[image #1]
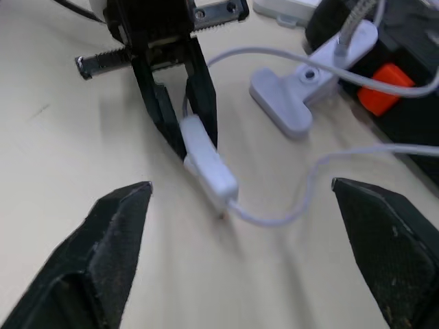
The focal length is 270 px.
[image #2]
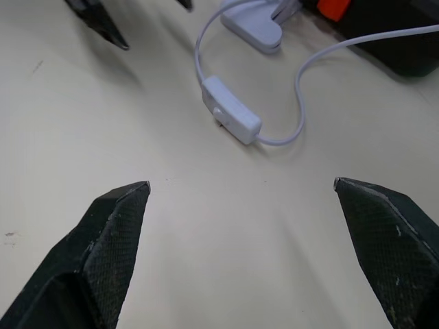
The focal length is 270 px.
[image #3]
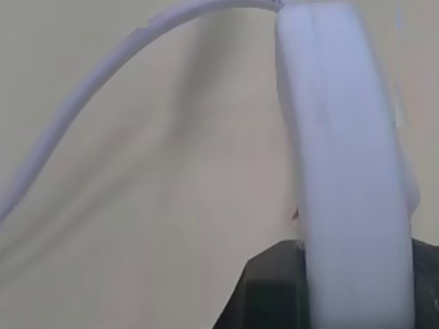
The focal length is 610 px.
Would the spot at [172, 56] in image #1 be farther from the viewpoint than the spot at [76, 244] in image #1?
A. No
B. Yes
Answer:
B
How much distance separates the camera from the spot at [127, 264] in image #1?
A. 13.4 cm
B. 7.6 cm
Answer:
B
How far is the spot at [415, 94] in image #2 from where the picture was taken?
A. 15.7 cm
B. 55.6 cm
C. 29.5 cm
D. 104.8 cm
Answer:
C
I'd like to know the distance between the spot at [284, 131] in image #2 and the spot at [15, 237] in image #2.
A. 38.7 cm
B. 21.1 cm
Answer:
B
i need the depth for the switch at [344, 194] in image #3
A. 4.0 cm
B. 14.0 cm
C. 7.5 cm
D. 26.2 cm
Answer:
C
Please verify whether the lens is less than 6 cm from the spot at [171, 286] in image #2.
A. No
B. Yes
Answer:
A
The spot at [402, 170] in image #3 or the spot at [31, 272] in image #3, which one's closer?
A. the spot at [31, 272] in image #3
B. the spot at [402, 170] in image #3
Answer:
B
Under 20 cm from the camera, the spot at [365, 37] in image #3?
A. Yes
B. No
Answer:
A
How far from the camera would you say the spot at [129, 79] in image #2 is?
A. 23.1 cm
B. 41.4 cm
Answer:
A
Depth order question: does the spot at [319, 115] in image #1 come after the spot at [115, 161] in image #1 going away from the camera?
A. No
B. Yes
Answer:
B
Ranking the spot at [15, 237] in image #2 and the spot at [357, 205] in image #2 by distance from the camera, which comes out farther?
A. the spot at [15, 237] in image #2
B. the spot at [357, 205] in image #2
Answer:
A
